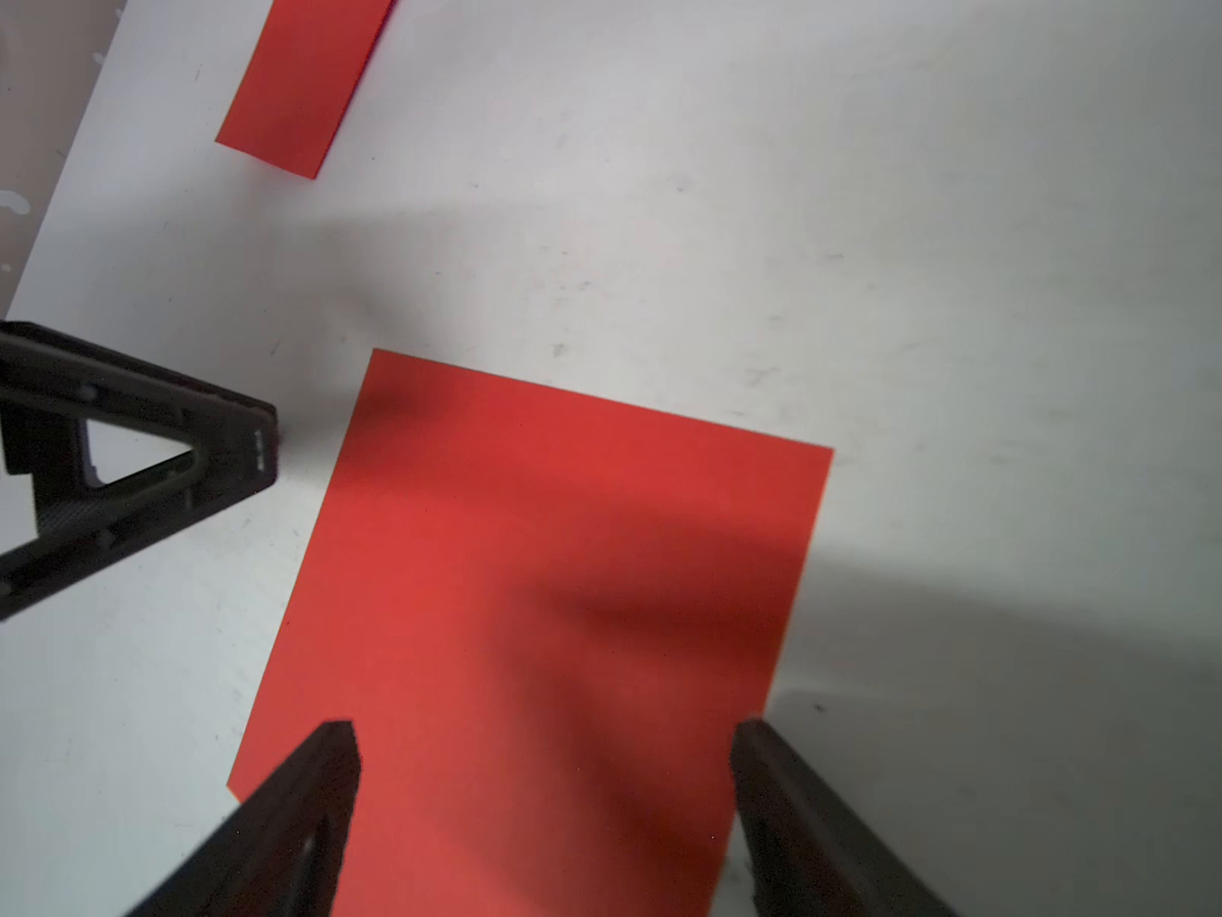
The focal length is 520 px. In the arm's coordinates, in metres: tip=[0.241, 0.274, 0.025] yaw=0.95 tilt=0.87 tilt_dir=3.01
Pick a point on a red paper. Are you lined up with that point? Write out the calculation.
Red paper: at (538, 609)
Going straight down, the gripper lands at: (591, 725)
Offset right in the image: about -0.014 m
Offset up in the image: about 0.023 m
Image right, in the arm's axes = (cos(yaw), sin(yaw)) = (cos(0.95), sin(0.95)) = (0.582, 0.813)
Image up, in the arm's axes = (-sin(yaw), cos(yaw)) = (-0.813, 0.582)
Move = offset right * image right + offset up * image up = -0.014 * (0.582, 0.813) + 0.023 * (-0.813, 0.582) = (-0.027, 0.002) m
New position = tip + move = (0.241, 0.274) + (-0.027, 0.002) = (0.214, 0.276) m
Distance to move = sqrt((-0.027)^2 + 0.002^2) = 0.027 m
Lined up (within 0.02 m)? 0.027 >= 0.02, so no
